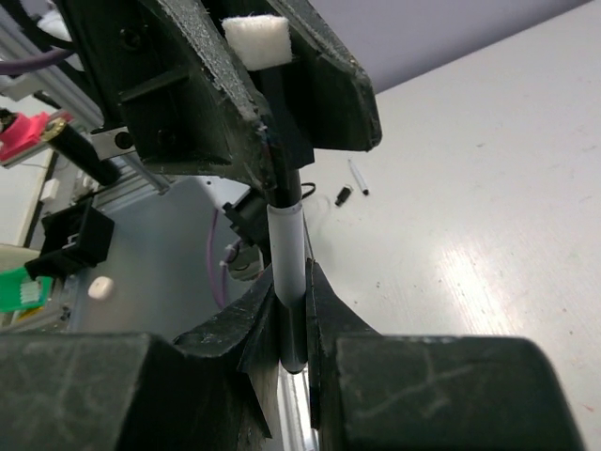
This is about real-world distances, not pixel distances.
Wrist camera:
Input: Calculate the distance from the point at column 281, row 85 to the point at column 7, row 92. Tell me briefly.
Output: Approximately 92.7cm.
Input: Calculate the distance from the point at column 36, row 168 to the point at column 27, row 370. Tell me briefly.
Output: Approximately 323.6cm.
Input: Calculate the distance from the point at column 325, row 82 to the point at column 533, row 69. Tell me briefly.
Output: Approximately 71.8cm.
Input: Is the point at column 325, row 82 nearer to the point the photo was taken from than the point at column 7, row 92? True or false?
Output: True.
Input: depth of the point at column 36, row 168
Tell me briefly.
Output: Estimated at 260.6cm.
